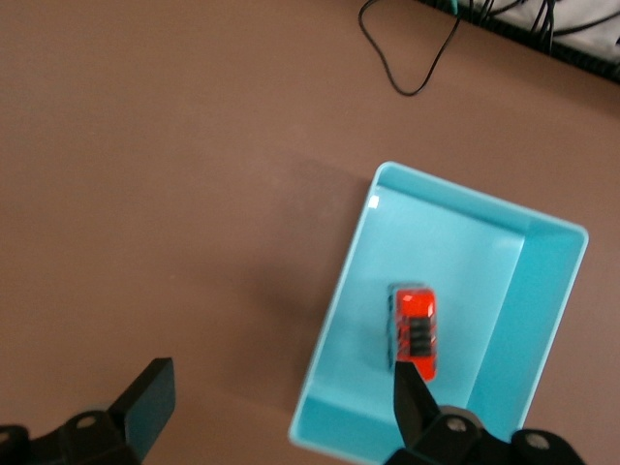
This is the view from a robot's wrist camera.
Between the blue box at (551, 291) and the bus at (416, 331), how far is it?
Answer:
6.3 inches
More than 12 inches between the camera and the blue box at (551, 291)? Answer yes or no.
Answer:
Yes
please estimate depth for the bus at (416, 331)
Answer:
17.5 inches
Find the depth of point (594, 172).
Answer:
19.7 inches
What depth does the camera see point (233, 38) at?
Answer:
19.3 inches
Guess how far point (299, 236) is from the lens.
Answer:
19.6 inches
How far away does point (243, 438) sit from the point where this was shot?
Answer:
19.7 inches
Not the pixel distance, the real one: how far is point (30, 338) from point (243, 438)?
Answer:
12.4 inches
